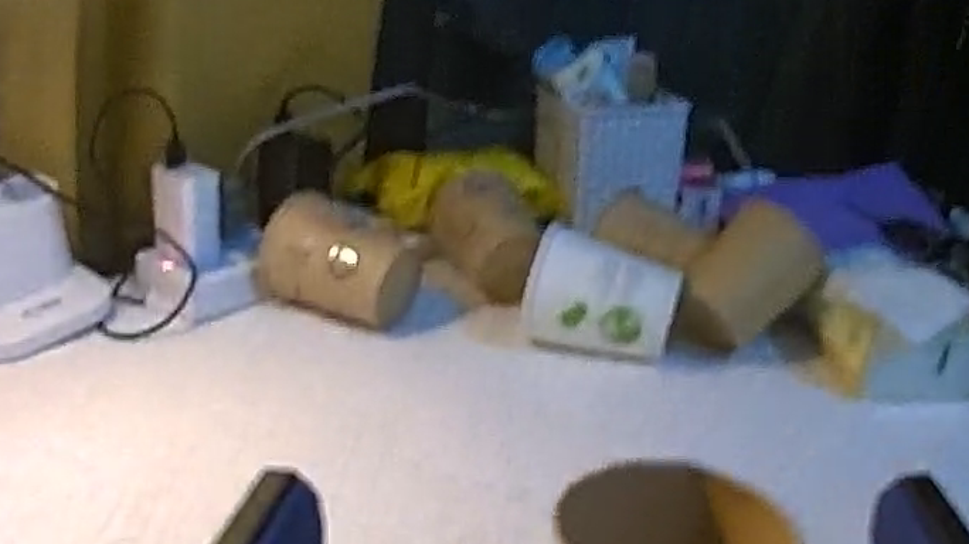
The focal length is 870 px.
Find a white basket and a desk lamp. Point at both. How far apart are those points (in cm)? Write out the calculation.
White basket: pixel (599, 156), depth ≈ 65.0 cm
Desk lamp: pixel (17, 289), depth ≈ 44.2 cm
Gap in the image plane ≈ 36.6 cm
Depth gap = 65.0 - 44.2 = 20.8 cm
Distance = sqrt(gap in the image plane^2 + depth gap^2) = sqrt(36.6^2 + 20.8^2) = 42.1 cm
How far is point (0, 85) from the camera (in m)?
0.423
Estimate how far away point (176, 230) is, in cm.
50.0
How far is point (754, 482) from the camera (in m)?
0.406
